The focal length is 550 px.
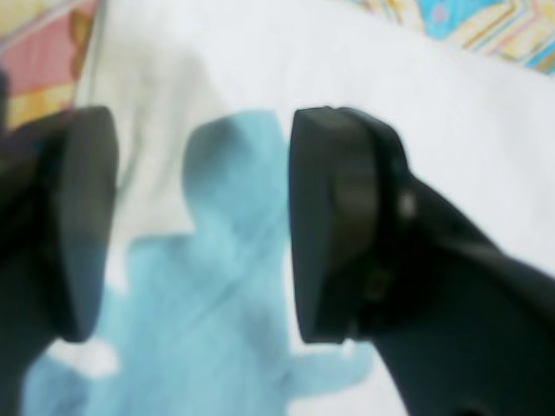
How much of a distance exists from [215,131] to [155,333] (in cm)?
4.9

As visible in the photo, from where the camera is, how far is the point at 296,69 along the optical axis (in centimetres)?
13.2

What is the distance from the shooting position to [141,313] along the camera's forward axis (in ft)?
0.413

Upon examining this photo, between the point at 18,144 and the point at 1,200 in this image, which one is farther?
the point at 18,144

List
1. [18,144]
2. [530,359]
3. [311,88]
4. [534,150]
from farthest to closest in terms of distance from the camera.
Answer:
[534,150], [311,88], [18,144], [530,359]

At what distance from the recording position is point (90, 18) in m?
0.109

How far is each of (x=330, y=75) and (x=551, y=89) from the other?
0.249 ft

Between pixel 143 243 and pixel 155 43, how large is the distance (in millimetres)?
45

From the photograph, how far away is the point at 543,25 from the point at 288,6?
83 millimetres

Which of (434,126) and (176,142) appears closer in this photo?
(176,142)

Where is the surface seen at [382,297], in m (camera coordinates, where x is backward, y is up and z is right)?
(-0.089, -0.014, 0.016)

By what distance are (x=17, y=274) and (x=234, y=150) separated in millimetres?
62

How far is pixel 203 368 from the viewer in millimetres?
135

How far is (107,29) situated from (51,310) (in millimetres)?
59

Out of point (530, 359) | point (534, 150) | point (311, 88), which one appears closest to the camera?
point (530, 359)

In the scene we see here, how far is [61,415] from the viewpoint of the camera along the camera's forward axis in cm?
12.2

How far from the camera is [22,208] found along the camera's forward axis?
0.254 ft

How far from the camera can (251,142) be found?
0.130 m

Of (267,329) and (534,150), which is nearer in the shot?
(267,329)

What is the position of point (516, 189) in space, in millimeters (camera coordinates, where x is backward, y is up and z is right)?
(-170, 6, 70)

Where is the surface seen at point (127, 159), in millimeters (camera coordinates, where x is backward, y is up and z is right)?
(-118, 11, -33)

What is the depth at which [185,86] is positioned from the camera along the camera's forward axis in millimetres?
121

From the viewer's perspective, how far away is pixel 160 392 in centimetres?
13.1
